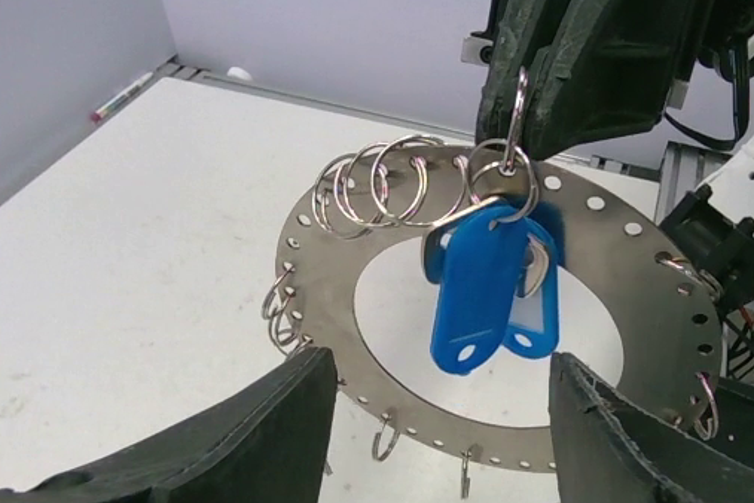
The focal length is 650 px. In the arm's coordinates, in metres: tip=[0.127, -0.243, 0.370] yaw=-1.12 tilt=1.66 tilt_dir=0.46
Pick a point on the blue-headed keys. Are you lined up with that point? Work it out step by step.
Blue-headed keys: pixel (476, 296)
Where the gripper would land if it went straight down: below the picture
Offset right in the picture ≈ 0.008 m
Offset up in the picture ≈ 0.017 m
Picture right, in the arm's axes = (cos(yaw), sin(yaw)) = (cos(-1.12), sin(-1.12)) = (0.436, -0.900)
Picture up, in the arm's axes = (-sin(yaw), cos(yaw)) = (0.900, 0.436)
Move = offset right × picture right + offset up × picture up = 0.008 × (0.436, -0.900) + 0.017 × (0.900, 0.436) = (0.019, 0.000) m
New position = tip + move = (0.127, -0.243) + (0.019, 0.000) = (0.146, -0.243) m
Length of the move = √(0.019² + 0.000²) = 0.019 m
Lined up (within 0.02 m)? 0.019 < 0.02, so yes
